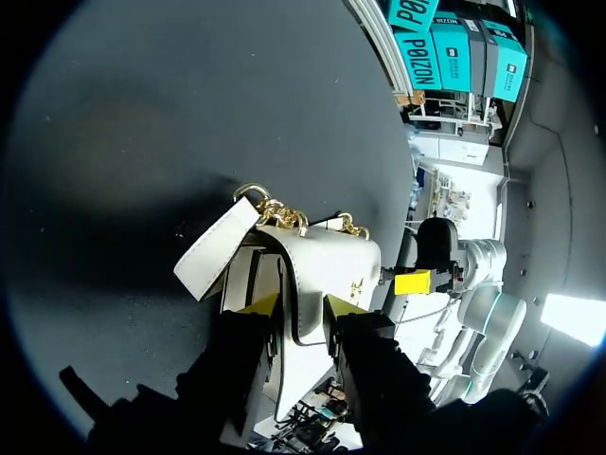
> Need the closer of the point at 290,84 and the point at 261,229 to the camera.
the point at 261,229
> Please determine whether the point at 208,331 is closer to the camera than the point at 266,317.
no
> Estimate depth: the point at 204,224. Round it.
11 centimeters
